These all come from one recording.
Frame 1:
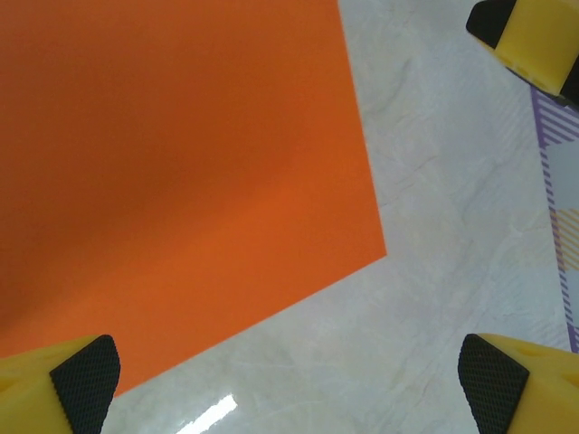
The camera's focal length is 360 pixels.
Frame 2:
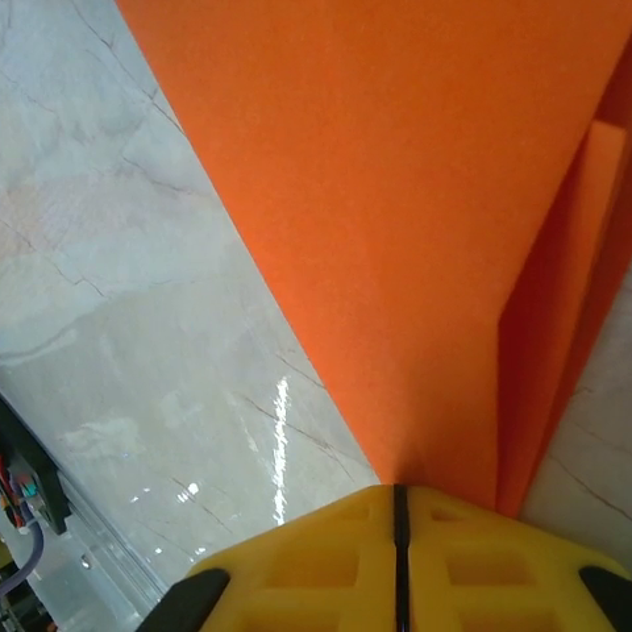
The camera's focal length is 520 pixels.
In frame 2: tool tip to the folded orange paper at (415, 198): 2 in.
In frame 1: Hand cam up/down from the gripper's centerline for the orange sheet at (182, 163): Up.
